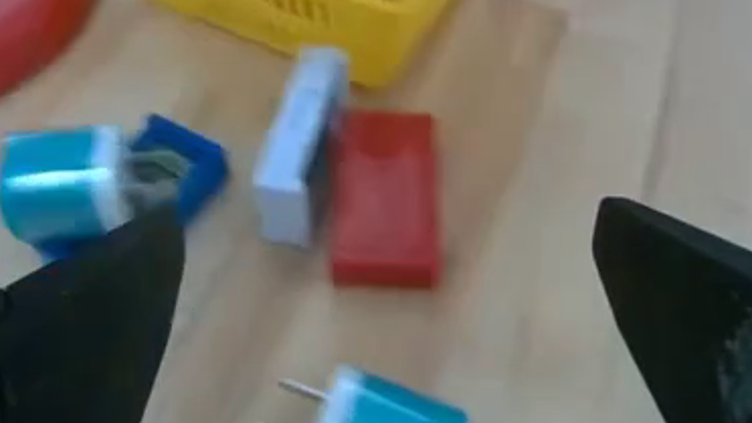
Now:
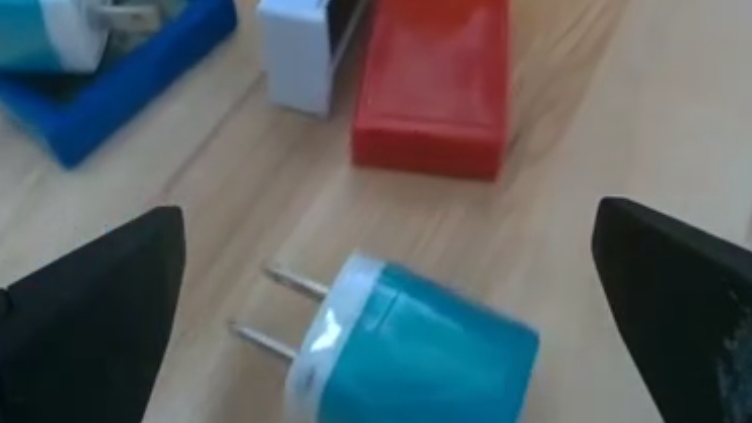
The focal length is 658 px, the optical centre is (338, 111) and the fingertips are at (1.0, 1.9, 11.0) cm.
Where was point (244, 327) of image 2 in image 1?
out of view
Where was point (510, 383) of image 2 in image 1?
out of view
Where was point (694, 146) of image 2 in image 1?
[582, 251]
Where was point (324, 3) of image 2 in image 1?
[300, 175]
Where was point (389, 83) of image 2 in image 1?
[353, 225]
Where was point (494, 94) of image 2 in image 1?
[429, 226]
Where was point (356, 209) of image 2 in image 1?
[338, 320]
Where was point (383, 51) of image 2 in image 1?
[346, 196]
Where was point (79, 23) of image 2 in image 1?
[118, 200]
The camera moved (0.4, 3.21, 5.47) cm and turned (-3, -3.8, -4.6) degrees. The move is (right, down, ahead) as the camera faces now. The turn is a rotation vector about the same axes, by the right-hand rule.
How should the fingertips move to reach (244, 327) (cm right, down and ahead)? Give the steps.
Same point in image 1: out of view, so can't triangulate
Estimated depth ~ 13.4 cm
Right of the camera = (x - centre x) * depth / focal length = (244 - 338) * 13.4 / 658 = -1.9 cm
Down from the camera = (y - centre y) * depth / focal length = (327 - 111) * 13.4 / 658 = 4.4 cm
Offset = (right, down, depth) - fingertips = (-1.9, 4.4, 13.4) - (1.0, 1.9, 11.0) = (-2.9, 2.5, 2.4) cm
Between the fingers? no
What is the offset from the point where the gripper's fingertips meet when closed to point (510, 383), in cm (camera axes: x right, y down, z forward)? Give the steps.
Same point in image 1: out of view, so can't triangulate
Estimated depth ~ 9.8 cm
Right of the camera = (x - centre x) * depth / focal length = (510 - 338) * 9.8 / 658 = 2.6 cm
Down from the camera = (y - centre y) * depth / focal length = (383 - 111) * 9.8 / 658 = 4.1 cm
Offset = (right, down, depth) - fingertips = (2.6, 4.1, 9.8) - (1.0, 1.9, 11.0) = (1.6, 2.2, -1.2) cm
Between the fingers? maybe
